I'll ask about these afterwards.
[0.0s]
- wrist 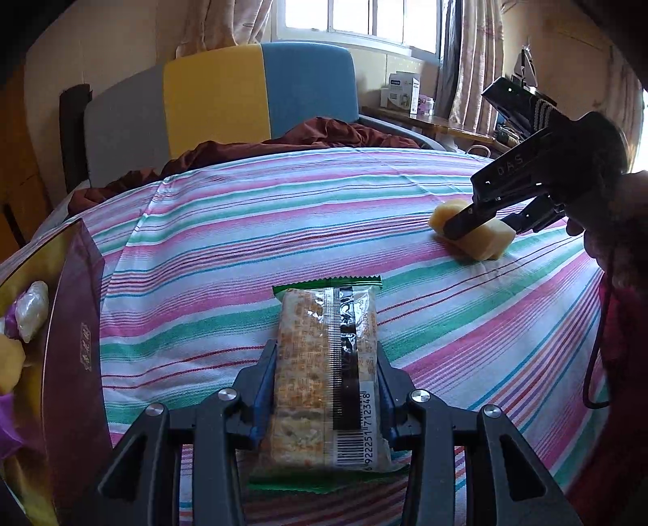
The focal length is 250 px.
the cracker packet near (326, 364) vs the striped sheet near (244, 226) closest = cracker packet
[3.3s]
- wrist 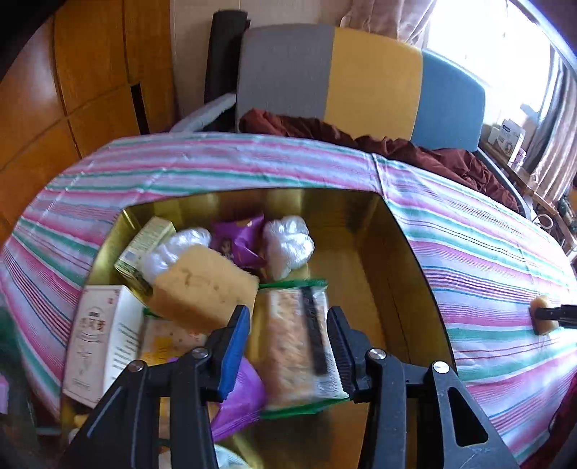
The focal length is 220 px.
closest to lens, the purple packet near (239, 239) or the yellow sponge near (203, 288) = yellow sponge
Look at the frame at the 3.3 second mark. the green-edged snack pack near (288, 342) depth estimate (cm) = 14.1
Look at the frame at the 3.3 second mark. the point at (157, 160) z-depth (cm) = 35.0
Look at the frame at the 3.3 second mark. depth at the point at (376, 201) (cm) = 20.5
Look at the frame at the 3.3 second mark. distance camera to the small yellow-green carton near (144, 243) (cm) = 18.2
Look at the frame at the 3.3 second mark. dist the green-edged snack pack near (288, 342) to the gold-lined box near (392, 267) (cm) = 11.5
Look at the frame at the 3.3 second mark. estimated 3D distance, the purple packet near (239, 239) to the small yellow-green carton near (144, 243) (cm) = 9.7
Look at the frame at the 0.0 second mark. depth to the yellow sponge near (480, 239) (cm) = 17.7
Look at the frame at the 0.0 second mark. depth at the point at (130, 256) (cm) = 18.5
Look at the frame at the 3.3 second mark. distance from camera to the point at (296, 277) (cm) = 18.8
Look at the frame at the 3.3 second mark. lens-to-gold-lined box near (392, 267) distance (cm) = 18.5
